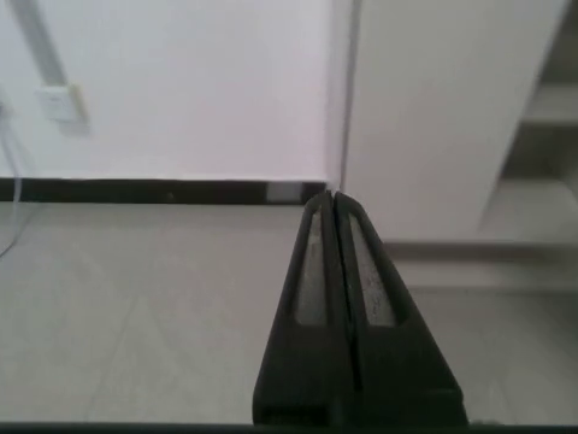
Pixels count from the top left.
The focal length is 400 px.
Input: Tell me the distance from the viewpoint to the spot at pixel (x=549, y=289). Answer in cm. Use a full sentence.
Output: The spot at pixel (x=549, y=289) is at a depth of 65.6 cm.
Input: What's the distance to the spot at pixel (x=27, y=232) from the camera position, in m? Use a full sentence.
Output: The estimated depth of the spot at pixel (x=27, y=232) from the camera is 0.761 m.
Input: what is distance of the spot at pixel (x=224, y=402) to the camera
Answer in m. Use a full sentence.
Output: The distance from the camera to the spot at pixel (x=224, y=402) is 0.522 m.
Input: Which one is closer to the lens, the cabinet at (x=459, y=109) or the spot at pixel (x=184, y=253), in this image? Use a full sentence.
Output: In the comparison between the cabinet at (x=459, y=109) and the spot at pixel (x=184, y=253), the closer to the camera is the cabinet at (x=459, y=109).
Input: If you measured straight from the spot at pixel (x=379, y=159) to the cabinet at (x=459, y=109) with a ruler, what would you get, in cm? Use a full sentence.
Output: The distance from the spot at pixel (x=379, y=159) to the cabinet at (x=459, y=109) is 11.0 cm.
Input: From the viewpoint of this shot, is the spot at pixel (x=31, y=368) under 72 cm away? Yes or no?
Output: yes
